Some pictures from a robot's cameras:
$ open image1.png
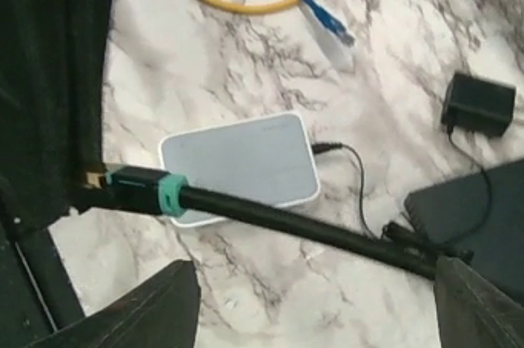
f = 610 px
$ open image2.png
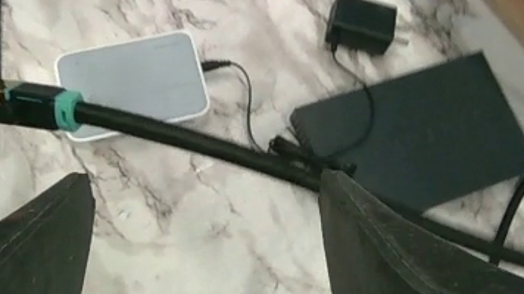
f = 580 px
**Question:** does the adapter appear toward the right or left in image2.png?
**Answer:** right

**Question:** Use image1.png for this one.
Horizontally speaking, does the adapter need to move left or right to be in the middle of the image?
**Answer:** left

